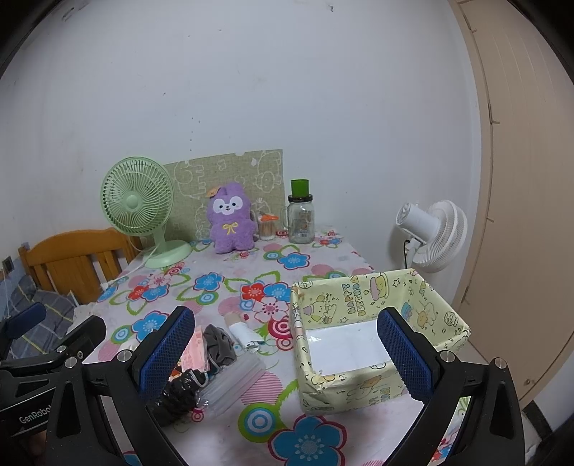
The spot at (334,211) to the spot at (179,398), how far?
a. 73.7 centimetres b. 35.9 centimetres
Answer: a
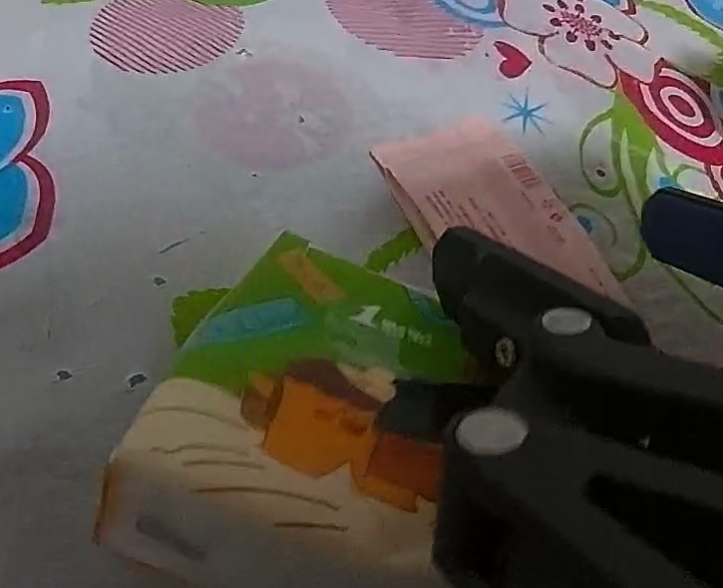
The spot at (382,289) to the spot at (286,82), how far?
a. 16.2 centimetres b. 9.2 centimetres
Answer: b
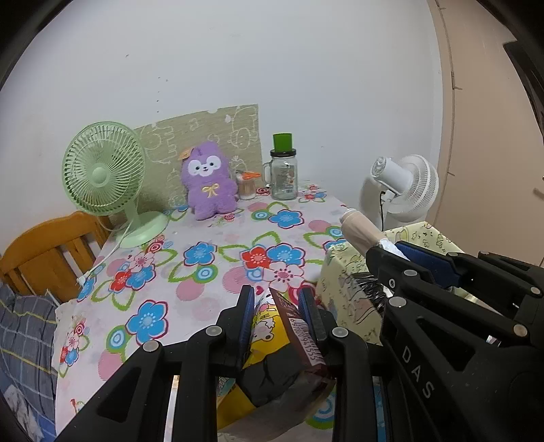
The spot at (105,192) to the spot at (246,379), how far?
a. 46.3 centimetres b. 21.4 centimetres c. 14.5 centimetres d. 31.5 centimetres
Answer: a
